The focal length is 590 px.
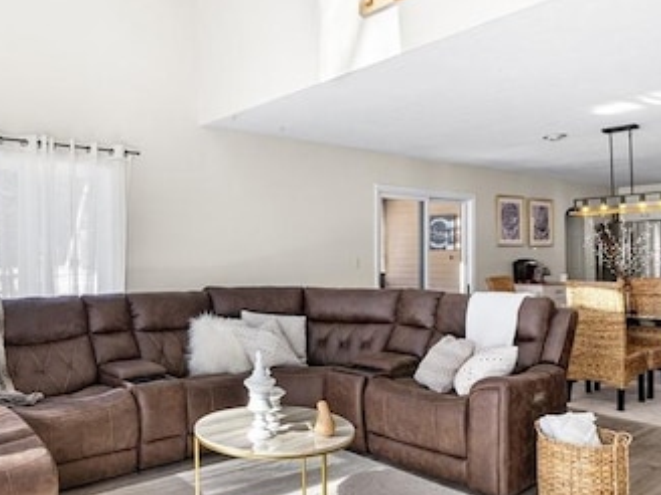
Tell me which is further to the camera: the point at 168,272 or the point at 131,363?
the point at 168,272

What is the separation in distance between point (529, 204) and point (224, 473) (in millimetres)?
6384

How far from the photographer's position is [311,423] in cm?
263

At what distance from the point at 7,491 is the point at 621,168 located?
7.65 meters

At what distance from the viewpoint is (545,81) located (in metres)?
3.99

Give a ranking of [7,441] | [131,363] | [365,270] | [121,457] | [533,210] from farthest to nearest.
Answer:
1. [533,210]
2. [365,270]
3. [131,363]
4. [121,457]
5. [7,441]

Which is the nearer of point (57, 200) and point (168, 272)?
point (57, 200)

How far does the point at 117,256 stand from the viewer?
4021mm

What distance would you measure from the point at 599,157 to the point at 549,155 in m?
0.61

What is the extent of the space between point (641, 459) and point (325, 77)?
2.92 meters

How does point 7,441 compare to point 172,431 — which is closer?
point 7,441

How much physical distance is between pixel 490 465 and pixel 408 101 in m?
2.47

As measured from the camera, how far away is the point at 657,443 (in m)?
4.08

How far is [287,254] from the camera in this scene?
17.9 ft

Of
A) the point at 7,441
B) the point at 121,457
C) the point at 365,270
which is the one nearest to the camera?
the point at 7,441

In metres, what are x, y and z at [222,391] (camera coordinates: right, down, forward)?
(-0.66, 0.87, 3.44)

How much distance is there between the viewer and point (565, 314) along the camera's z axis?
3629 millimetres

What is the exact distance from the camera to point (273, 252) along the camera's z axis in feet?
17.5

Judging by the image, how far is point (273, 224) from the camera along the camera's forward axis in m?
5.35

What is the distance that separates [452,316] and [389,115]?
1658 millimetres

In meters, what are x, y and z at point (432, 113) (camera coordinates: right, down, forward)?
(0.73, -1.01, 4.70)

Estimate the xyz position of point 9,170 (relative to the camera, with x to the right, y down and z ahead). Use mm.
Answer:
(-2093, -507, 3535)

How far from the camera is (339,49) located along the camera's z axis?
3.60 metres
